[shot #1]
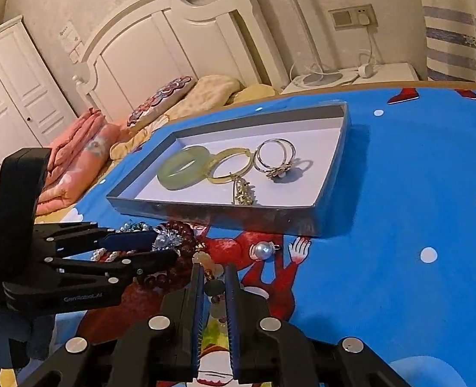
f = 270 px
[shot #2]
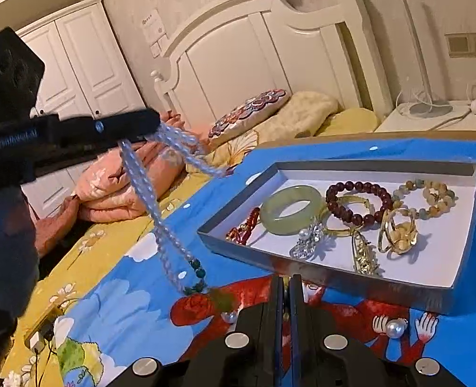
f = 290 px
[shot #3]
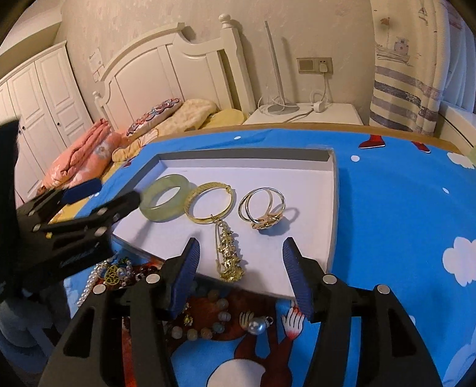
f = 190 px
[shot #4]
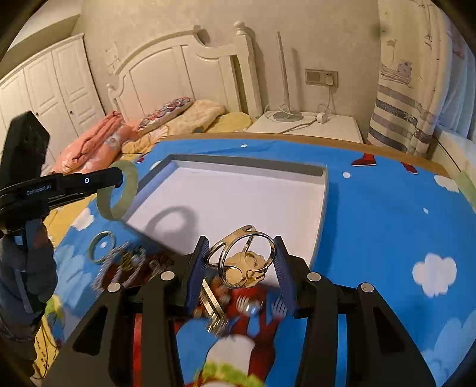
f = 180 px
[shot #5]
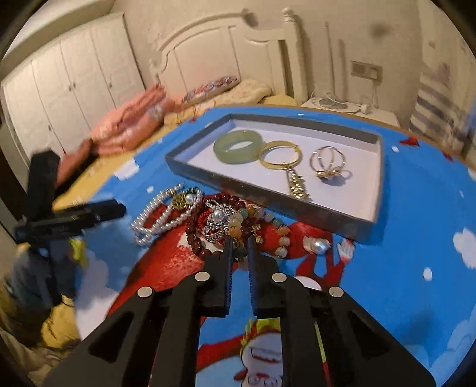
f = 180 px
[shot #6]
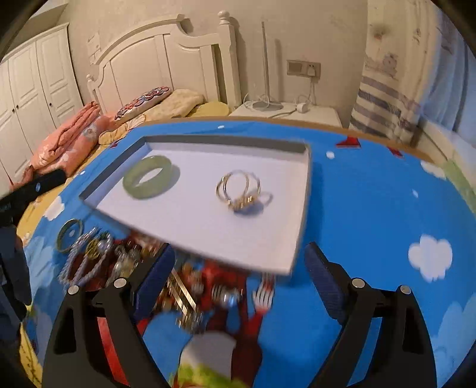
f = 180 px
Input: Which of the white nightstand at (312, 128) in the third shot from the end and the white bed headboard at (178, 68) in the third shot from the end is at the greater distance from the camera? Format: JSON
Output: {"value": "white bed headboard"}
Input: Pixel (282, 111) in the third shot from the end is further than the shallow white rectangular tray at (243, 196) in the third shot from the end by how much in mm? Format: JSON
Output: {"value_mm": 633}
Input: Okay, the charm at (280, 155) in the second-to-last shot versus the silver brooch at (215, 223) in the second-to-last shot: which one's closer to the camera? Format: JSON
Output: {"value": "silver brooch"}
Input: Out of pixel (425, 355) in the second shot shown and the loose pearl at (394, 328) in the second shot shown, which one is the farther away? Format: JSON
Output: {"value": "loose pearl at (394, 328) in the second shot shown"}
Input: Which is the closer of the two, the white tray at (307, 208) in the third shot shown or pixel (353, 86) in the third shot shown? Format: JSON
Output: {"value": "white tray at (307, 208) in the third shot shown"}
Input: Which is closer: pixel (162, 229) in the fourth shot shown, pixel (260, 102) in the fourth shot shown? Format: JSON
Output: {"value": "pixel (162, 229) in the fourth shot shown"}
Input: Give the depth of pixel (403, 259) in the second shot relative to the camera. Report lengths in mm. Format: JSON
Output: {"value_mm": 215}
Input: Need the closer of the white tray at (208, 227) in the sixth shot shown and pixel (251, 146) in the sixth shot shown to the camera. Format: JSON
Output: {"value": "white tray at (208, 227) in the sixth shot shown"}
